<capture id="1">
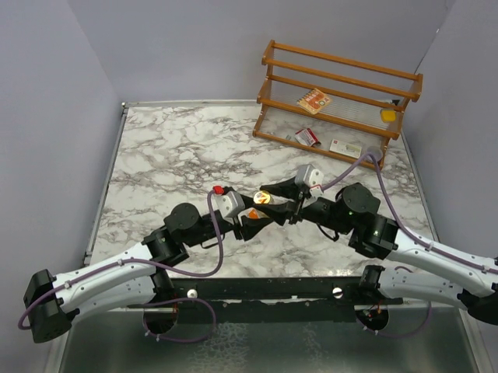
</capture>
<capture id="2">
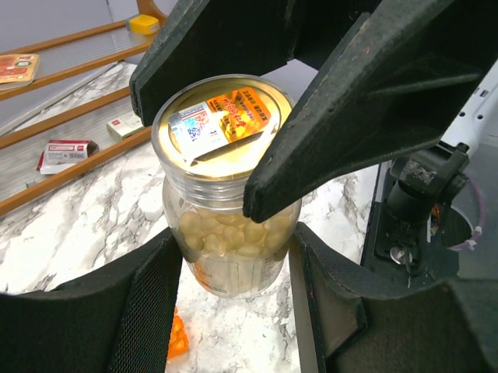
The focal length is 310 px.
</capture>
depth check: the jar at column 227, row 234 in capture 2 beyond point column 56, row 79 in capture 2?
no
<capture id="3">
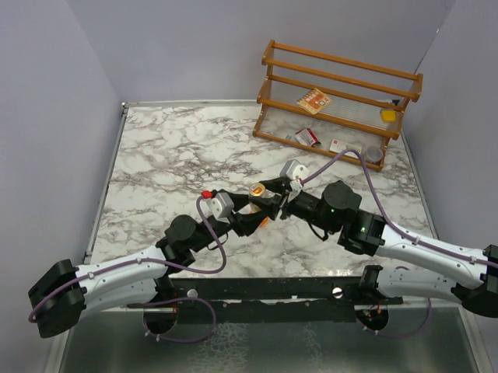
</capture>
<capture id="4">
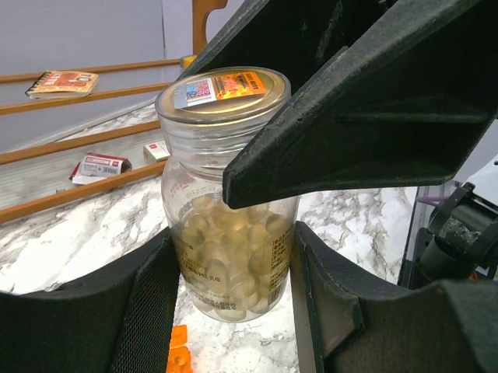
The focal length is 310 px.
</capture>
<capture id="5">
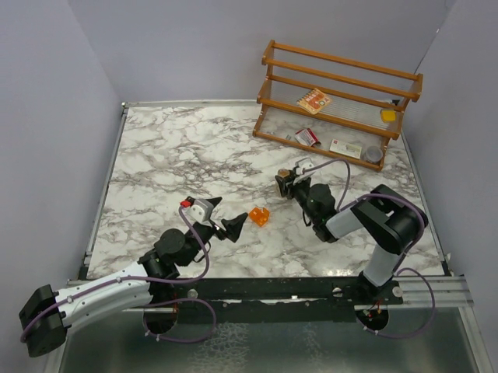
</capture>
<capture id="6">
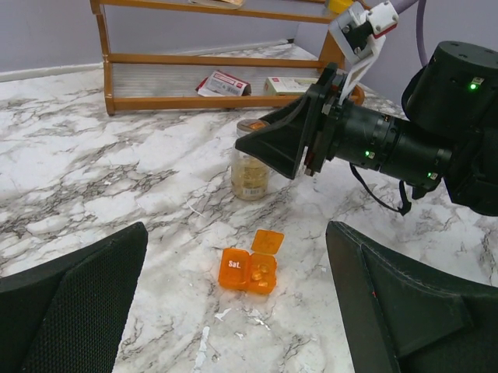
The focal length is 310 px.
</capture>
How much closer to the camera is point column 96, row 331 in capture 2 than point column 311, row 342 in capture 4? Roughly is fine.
41 mm
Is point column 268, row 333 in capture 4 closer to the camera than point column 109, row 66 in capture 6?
yes
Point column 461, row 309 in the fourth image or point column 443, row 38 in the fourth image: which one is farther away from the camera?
point column 443, row 38 in the fourth image
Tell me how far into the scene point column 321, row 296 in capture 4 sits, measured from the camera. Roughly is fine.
approximately 90 mm
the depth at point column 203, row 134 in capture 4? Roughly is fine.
approximately 79 mm
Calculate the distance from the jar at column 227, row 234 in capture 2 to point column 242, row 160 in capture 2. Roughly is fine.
approximately 34 mm
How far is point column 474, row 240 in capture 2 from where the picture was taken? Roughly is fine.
approximately 449 mm
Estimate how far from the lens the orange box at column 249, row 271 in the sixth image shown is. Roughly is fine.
approximately 311 mm
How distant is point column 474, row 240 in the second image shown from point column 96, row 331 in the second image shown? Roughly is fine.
approximately 532 mm
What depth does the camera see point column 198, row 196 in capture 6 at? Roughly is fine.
approximately 397 mm
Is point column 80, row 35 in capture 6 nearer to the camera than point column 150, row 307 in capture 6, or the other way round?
point column 150, row 307 in capture 6
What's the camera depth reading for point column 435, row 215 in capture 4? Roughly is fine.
approximately 385 mm
